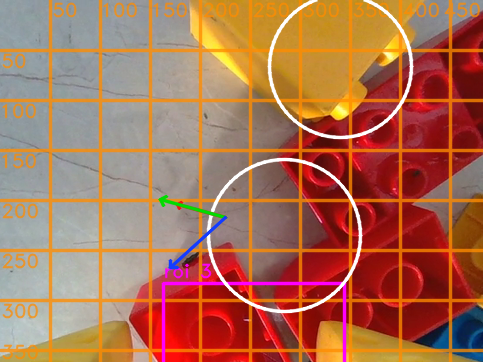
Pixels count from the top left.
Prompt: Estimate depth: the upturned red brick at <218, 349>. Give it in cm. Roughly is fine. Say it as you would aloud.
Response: Nine centimetres

